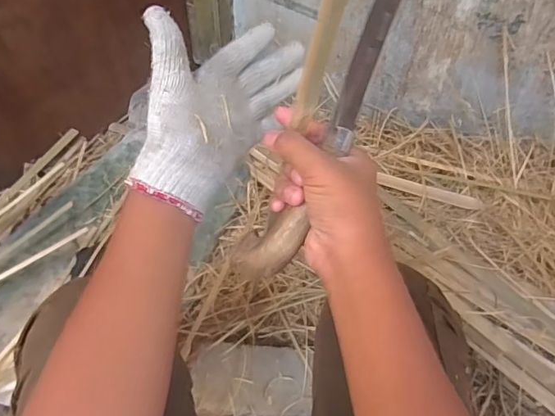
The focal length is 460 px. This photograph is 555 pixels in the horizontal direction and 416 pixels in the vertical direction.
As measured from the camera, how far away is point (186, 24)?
1229mm

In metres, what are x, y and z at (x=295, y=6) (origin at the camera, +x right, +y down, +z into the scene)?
(0.042, -0.464, 1.045)

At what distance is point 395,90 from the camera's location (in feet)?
3.281

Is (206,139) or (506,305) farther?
(506,305)

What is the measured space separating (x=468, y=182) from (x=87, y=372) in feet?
2.561

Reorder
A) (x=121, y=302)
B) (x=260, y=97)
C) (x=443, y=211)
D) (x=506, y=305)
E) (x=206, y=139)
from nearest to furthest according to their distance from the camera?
1. (x=121, y=302)
2. (x=206, y=139)
3. (x=260, y=97)
4. (x=506, y=305)
5. (x=443, y=211)

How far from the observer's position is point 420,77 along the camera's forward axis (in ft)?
3.109

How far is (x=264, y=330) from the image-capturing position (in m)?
0.817

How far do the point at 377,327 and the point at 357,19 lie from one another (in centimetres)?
80.0

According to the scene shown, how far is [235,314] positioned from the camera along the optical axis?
857 millimetres

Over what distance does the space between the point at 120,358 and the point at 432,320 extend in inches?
9.17

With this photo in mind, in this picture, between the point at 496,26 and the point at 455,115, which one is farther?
the point at 455,115

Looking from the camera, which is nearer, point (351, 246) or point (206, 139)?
point (351, 246)

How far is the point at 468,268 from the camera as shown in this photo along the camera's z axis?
2.535 ft

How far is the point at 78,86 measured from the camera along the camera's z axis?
1.060 m

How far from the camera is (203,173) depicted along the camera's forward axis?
366 mm

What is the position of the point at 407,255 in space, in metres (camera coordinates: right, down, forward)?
(0.226, 0.081, 0.804)

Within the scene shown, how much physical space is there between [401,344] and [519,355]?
1.565 feet

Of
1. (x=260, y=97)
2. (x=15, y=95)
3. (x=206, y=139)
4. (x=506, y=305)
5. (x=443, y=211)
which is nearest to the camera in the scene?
(x=206, y=139)

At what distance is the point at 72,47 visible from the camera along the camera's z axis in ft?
3.306

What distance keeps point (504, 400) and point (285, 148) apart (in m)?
0.578

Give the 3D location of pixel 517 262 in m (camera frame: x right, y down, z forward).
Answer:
(0.414, 0.093, 0.790)

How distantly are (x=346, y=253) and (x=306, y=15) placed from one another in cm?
87.2
